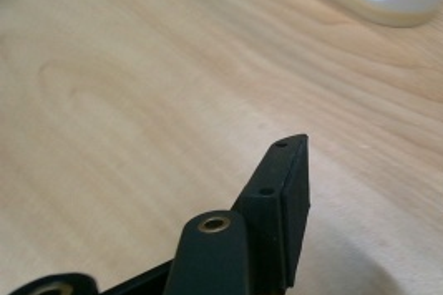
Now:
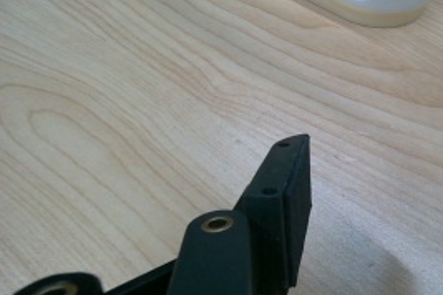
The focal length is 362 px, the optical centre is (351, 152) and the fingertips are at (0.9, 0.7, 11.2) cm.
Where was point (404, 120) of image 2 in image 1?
[415, 113]
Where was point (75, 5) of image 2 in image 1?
out of view
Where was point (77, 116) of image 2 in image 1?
[112, 97]
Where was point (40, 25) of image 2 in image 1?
[80, 9]
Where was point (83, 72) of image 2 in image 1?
[119, 55]
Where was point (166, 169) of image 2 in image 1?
[194, 149]
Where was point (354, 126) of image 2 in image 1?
[369, 117]
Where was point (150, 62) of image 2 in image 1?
[180, 48]
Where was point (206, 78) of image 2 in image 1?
[233, 66]
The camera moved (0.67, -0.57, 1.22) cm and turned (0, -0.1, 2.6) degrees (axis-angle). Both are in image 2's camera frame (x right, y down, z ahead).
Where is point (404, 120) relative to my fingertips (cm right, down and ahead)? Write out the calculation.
Match in image 1: (415, 113)
Lens distortion: small
Corrected for the turn = (415, 113) rotated by (0, 0.1, -2.6) degrees = (414, 110)
Disparity in x = 414 - 404 = 10 px
Pixels from centre = 414 - 351 = 63 px
Depth = (focal length × move right - pixels from centre × move ahead) / disparity = (362 × 0.67 - 63 × 1.22) / 10 = (242.54 - 76.86) / 10 = 165.68 / 10 = 16.6 cm
Right of the camera = (x - centre x) × depth / focal length = (404 - 351) × 16.6 / 362 = 2.4 cm
Down from the camera = (y - centre y) × depth / focal length = (120 - 152) × 16.6 / 362 = -1.5 cm
From the fingertips = (right, down, depth) - fingertips = (2.4, -1.5, 16.6) - (0.9, 0.7, 11.2) = (1.5, -2.2, 5.4) cm
Between the fingers? no
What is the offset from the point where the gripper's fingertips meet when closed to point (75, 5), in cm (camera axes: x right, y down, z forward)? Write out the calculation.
Match in image 1: out of view, so can't triangulate
Estimated depth ≈ 18.3 cm
Right of the camera ≈ -14.1 cm
Down from the camera ≈ -7.5 cm
From the fingertips = (right, down, depth) - fingertips = (-14.1, -7.5, 18.3) - (0.9, 0.7, 11.2) = (-15.0, -8.2, 7.1) cm
Between the fingers? no
